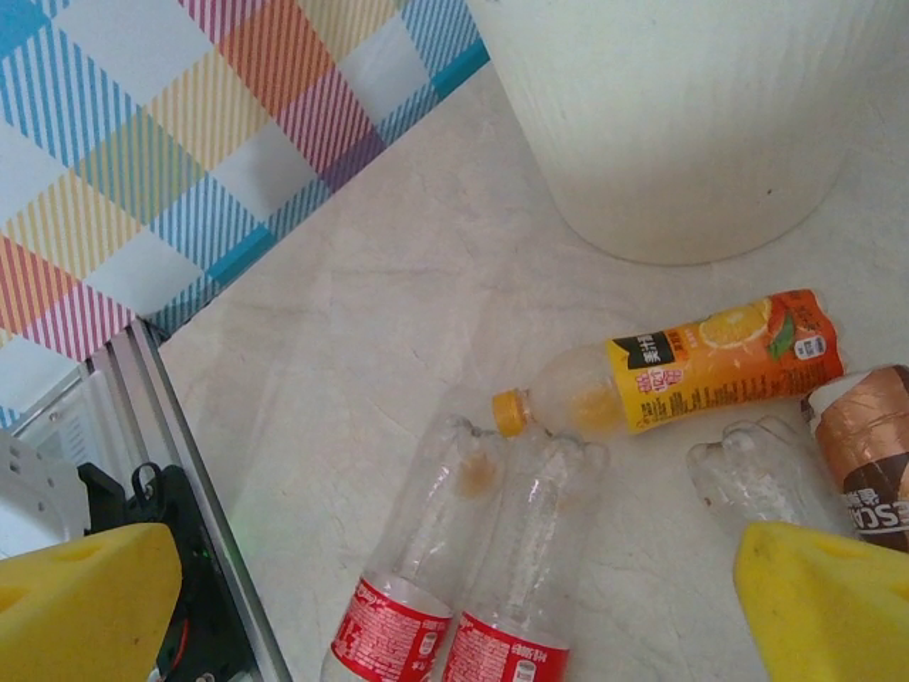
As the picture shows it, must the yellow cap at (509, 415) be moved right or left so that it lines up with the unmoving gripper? left
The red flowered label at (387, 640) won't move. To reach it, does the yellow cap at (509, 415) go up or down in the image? down
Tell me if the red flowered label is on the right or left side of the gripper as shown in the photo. left
